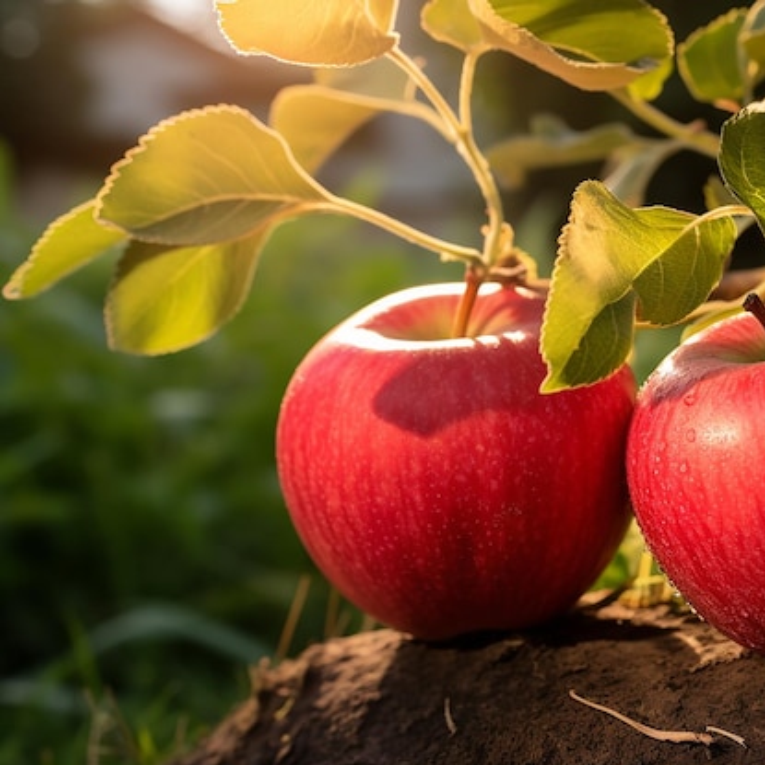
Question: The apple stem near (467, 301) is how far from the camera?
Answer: approx. 433 millimeters

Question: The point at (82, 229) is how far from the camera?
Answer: approx. 442 millimeters

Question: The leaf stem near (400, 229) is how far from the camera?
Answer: approx. 440 millimeters

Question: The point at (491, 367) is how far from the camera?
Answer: approx. 403 millimeters

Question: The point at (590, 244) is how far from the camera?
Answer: approx. 361 millimeters

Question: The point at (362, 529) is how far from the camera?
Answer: approx. 407 millimeters

